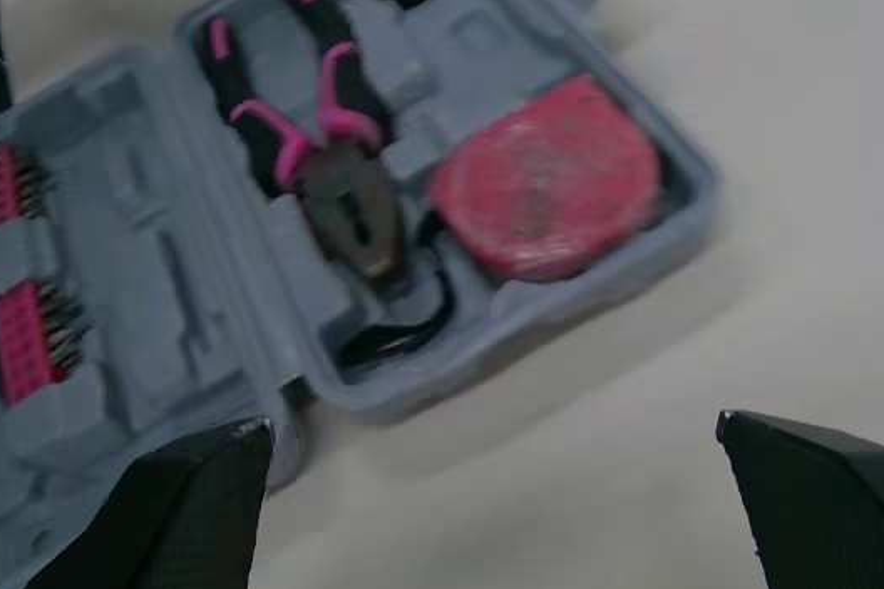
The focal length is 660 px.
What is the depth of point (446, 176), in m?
0.191
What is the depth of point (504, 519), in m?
0.177
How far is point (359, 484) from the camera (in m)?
0.192
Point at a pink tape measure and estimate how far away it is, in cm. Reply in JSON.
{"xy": [548, 181], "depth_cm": 17.9}
